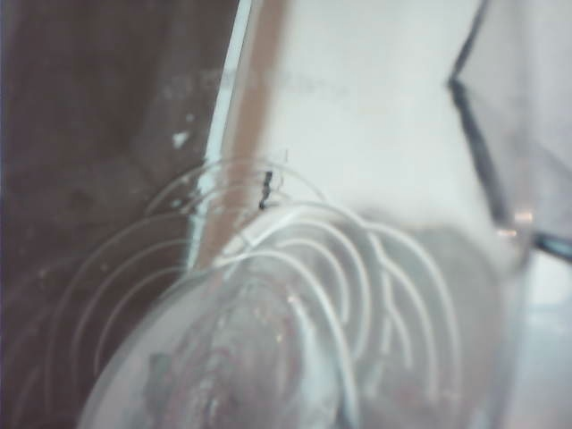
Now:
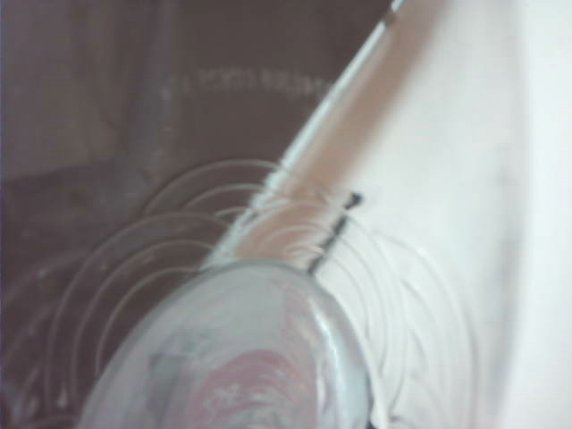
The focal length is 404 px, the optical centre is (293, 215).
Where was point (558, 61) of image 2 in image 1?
out of view
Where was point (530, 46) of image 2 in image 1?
out of view
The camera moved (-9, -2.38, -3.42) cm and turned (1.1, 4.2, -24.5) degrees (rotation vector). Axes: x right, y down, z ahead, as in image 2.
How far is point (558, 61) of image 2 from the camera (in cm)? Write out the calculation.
Match in image 1: out of view, so can't triangulate
Estimated depth ≈ 34.1 cm
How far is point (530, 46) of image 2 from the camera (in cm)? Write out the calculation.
Match in image 1: out of view, so can't triangulate
Estimated depth ≈ 37.4 cm
